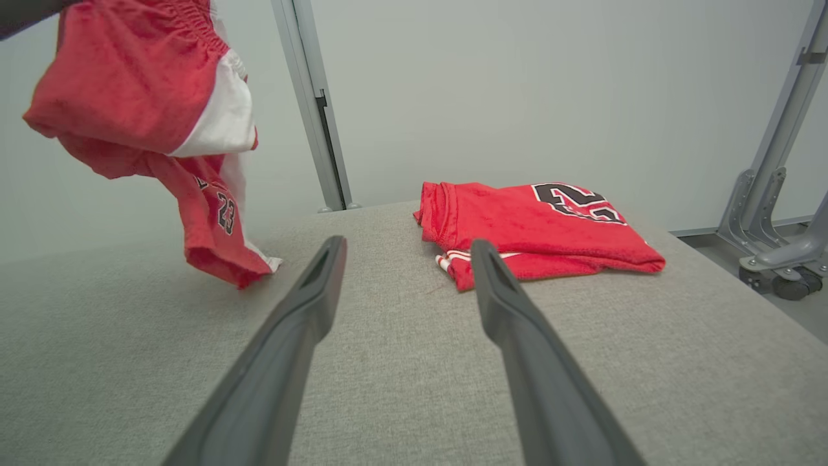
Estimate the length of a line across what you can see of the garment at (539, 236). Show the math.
Physical span ≈ 20.5 cm
Edges: (422, 236), (639, 236)
Span in pixels = 639 - 422 = 217 px
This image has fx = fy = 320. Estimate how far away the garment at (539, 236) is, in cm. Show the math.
Distance = focal length × physical span / span in pixels = 320 × 20.5 / 217 = 30.2 cm
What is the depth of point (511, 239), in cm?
29.8
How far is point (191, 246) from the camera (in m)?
0.223
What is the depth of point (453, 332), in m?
0.239
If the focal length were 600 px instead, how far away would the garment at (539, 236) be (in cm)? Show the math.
Distance = focal length × physical span / span in pixels = 600 × 20.5 / 217 = 56.7 cm
